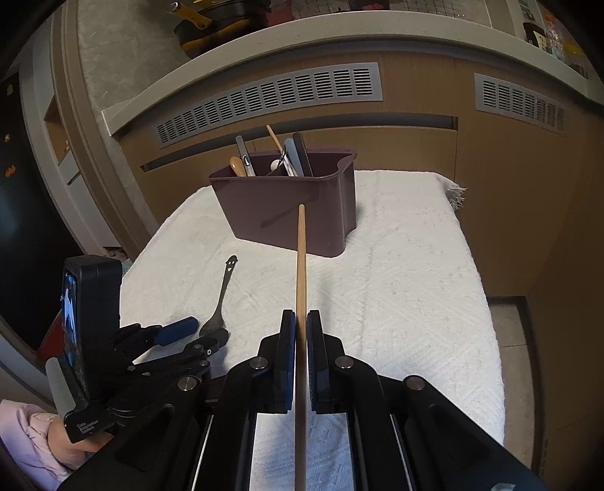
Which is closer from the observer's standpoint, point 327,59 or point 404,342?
point 404,342

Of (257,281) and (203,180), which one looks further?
(203,180)

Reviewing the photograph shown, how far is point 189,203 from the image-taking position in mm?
495

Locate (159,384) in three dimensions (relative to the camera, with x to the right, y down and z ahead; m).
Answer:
(-0.087, 0.080, 0.108)

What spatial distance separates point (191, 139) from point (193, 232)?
0.291 m

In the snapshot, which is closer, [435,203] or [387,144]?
[435,203]

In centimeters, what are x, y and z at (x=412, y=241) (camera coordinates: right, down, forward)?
(14.1, -1.8, 26.8)

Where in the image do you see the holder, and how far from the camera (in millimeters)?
(283, 204), 252 millimeters

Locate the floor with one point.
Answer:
(506, 328)

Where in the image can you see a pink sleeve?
(22, 426)

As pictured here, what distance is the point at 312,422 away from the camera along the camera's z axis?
0.145 meters

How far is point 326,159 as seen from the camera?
0.270 meters

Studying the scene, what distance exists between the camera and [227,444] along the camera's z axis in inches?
1.58

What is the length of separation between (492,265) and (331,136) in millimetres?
567

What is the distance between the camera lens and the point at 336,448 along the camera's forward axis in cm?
12.4

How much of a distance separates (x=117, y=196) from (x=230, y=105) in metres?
0.496

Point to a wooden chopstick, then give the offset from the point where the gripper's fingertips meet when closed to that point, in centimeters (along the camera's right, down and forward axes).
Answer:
[301, 257], offset (-0.1, -3.6, 2.2)

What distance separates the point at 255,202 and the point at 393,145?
0.313 m

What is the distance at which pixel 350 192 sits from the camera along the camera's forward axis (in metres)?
0.264

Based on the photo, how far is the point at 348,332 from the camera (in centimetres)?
20.0

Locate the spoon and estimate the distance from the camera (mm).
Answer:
(214,321), 239 mm

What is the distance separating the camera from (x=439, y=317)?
0.613 ft
